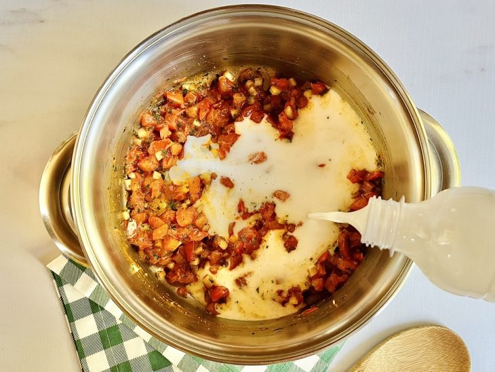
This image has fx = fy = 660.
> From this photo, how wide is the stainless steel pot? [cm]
24.1
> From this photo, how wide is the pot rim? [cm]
23.5
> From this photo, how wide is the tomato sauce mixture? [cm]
19.4
